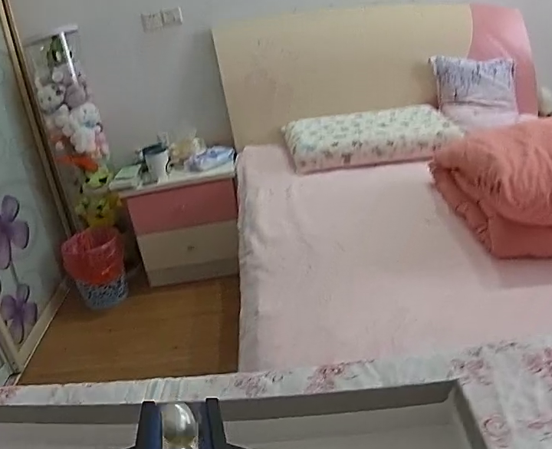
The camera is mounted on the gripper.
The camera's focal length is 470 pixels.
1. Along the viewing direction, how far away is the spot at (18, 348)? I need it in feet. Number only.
5.0
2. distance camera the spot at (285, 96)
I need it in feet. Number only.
6.5
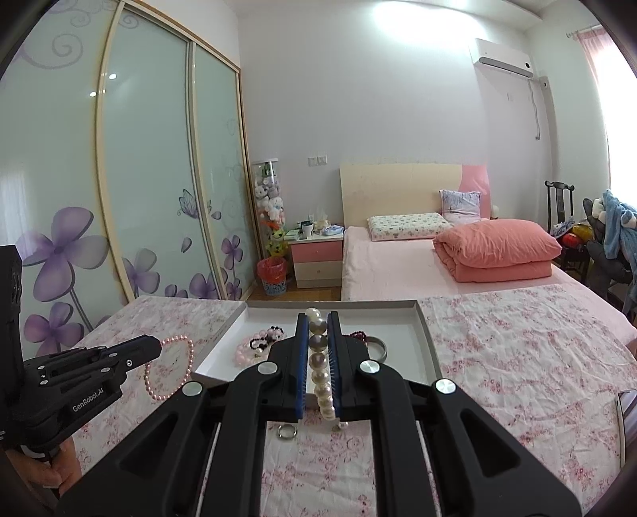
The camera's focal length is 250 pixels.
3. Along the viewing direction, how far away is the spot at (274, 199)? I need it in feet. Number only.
7.0
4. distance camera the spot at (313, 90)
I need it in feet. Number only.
6.3
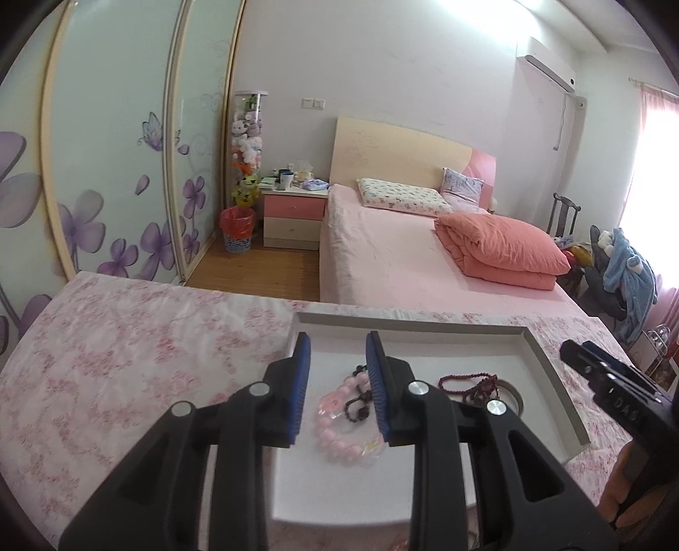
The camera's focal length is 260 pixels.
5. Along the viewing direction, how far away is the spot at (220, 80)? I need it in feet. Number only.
4.4
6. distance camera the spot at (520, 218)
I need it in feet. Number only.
7.6
